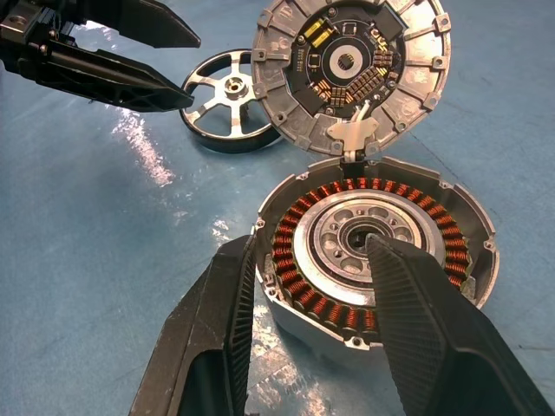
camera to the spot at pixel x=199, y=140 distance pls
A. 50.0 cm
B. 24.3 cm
B
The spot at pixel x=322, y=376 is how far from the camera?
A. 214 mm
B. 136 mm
B
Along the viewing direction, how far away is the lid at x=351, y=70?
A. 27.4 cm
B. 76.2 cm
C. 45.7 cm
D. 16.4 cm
D
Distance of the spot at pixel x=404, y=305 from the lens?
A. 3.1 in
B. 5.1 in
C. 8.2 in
A
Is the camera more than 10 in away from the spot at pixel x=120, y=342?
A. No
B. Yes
A
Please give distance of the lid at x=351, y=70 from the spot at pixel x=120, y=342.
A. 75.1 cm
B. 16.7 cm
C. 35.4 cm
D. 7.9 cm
B
